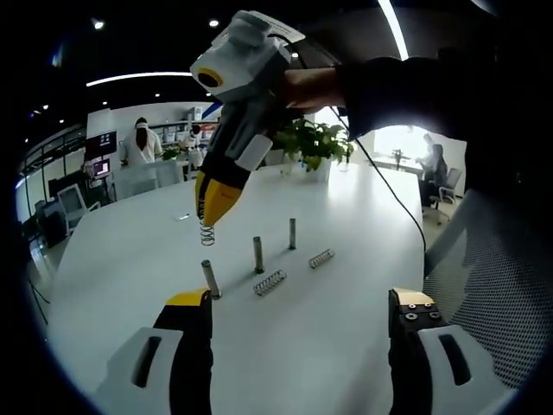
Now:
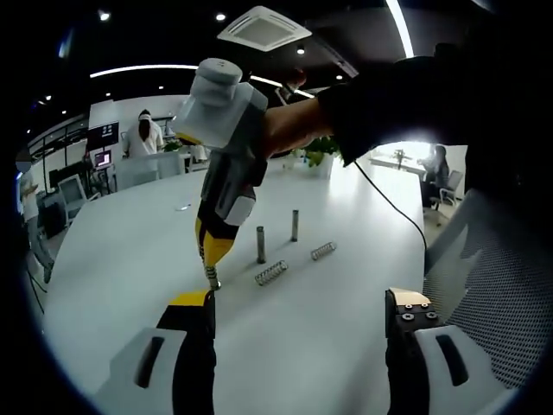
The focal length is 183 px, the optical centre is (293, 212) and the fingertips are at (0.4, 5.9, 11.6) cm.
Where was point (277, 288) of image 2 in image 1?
[276, 297]
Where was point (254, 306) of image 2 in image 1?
[253, 316]
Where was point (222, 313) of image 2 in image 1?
[221, 323]
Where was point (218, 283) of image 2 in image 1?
[218, 292]
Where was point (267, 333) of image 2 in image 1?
[266, 342]
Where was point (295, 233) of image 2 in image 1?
[292, 241]
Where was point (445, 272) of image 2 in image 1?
[445, 275]
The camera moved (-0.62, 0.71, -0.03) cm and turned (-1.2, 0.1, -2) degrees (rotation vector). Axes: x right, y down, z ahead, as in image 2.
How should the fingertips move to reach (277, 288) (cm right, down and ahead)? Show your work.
Match in image 1: (276, 297)
Lens distortion: small
Without the rotation = (276, 297) rotated by (1.2, -0.1, 2) degrees = (273, 292)
Parallax in x = 273 - 277 = -4 px, too small to triangulate
Depth: about 22.3 cm
Right of the camera: about -2.0 cm
Down from the camera: about 9.9 cm
From the fingertips = (right, down, depth) - fingertips = (-2.0, 9.9, 22.3) - (0.4, 5.9, 11.6) = (-2.4, 4.0, 10.7) cm
Would the fingertips close on that exact spot? no
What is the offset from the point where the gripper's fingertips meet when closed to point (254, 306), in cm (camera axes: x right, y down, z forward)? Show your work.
Match in image 1: (253, 316)
Lens distortion: too large to triangulate
Depth: about 19.1 cm
Right of the camera: about -4.6 cm
Down from the camera: about 11.1 cm
From the fingertips = (right, down, depth) - fingertips = (-4.6, 11.1, 19.1) - (0.4, 5.9, 11.6) = (-5.0, 5.2, 7.5) cm
Would the fingertips close on that exact spot? no
